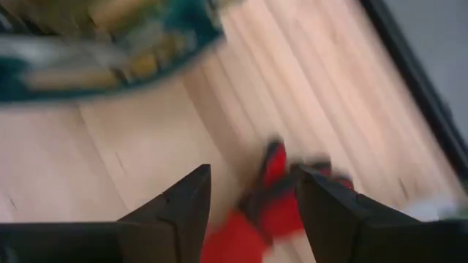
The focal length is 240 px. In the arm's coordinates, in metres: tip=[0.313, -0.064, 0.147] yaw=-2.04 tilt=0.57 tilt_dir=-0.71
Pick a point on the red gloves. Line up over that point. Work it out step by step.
Red gloves: pixel (274, 201)
Where the gripper would land: (219, 174)
Error right in the picture ≈ 0.046 m
Error up in the picture ≈ -0.024 m
Picture right, in the arm's axes = (cos(yaw), sin(yaw)) = (cos(-2.04), sin(-2.04)) = (-0.452, -0.892)
Picture up, in the arm's axes = (-sin(yaw), cos(yaw)) = (0.892, -0.452)
Move = error right × picture right + error up × picture up = 0.046 × (-0.452, -0.892) + (-0.024) × (0.892, -0.452) = (-0.042, -0.030) m
Goal = tip + move = (0.313, -0.064) + (-0.042, -0.030) = (0.271, -0.094) m
Distance to move = √((-0.042)² + (-0.030)²) = 0.052 m
Lined up before moving (within 0.02 m)? 0.052 ≥ 0.02, so no
